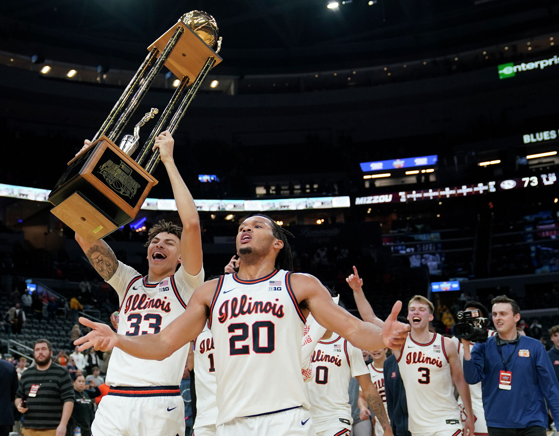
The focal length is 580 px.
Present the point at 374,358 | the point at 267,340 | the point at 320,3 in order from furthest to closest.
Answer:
the point at 320,3 → the point at 374,358 → the point at 267,340

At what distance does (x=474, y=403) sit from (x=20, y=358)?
12065 mm

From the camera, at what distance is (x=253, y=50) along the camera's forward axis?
109 feet

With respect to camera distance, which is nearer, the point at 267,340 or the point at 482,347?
the point at 267,340

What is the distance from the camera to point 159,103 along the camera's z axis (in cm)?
2938

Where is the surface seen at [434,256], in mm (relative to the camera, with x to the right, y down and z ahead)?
(7652, 1888, 28594)

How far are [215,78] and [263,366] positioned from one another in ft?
97.6

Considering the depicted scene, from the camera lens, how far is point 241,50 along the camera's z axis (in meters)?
33.0

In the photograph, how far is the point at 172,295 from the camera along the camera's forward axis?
168 inches

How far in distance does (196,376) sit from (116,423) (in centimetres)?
148

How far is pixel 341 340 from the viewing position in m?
6.30

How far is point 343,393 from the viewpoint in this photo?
19.9 ft

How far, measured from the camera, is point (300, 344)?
3.42 metres

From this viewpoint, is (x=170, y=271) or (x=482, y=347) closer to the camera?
(x=170, y=271)

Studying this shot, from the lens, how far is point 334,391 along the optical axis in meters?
6.00

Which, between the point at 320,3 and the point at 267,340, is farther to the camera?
the point at 320,3

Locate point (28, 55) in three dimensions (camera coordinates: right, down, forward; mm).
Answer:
(-12406, -8023, 28641)

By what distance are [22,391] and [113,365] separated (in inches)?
149

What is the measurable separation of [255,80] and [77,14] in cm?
969

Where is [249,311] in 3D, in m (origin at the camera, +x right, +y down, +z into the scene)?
(-0.17, 0.54, 3.36)

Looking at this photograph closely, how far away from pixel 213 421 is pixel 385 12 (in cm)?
2946

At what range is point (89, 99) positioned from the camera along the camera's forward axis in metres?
28.5

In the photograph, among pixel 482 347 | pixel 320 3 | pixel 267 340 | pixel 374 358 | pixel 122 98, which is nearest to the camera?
pixel 267 340
